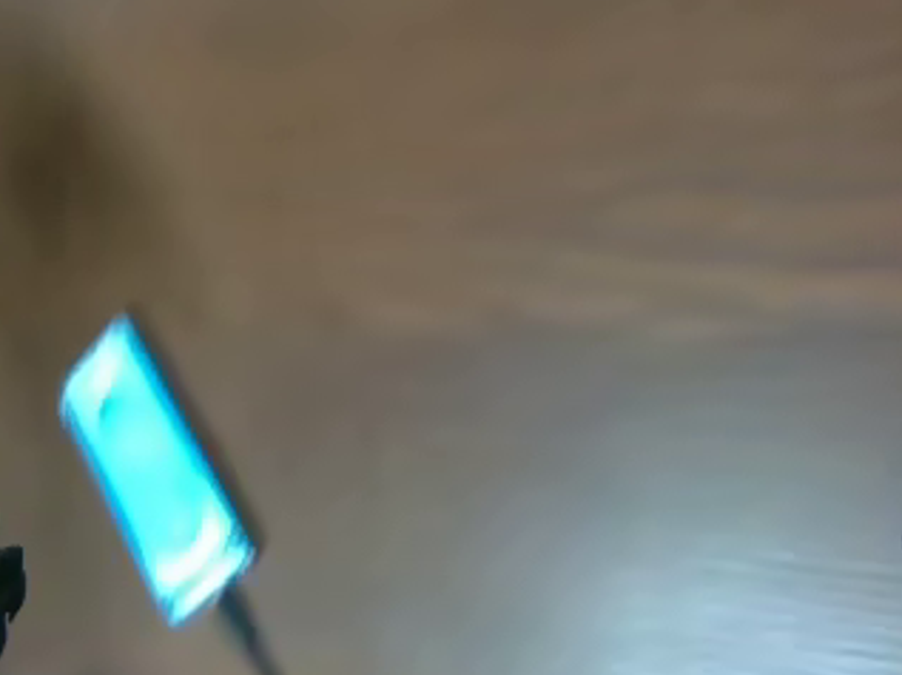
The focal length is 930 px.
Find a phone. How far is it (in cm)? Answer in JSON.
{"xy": [180, 522], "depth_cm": 45.8}
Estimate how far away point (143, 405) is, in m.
0.48
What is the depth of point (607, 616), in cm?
35.4
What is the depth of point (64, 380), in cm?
52.0
